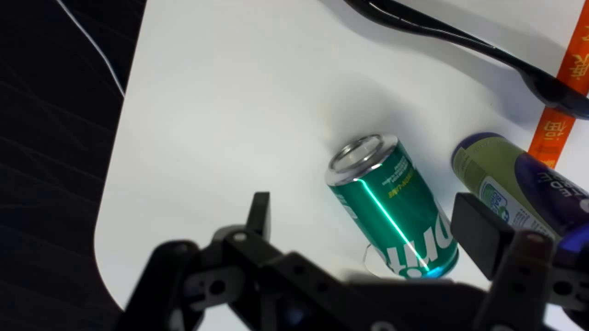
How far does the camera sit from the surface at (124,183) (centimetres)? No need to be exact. approximately 33 centimetres
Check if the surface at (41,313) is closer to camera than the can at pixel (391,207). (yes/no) no
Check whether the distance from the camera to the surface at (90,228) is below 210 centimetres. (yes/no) yes
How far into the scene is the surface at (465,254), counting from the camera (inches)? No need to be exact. approximately 14 inches
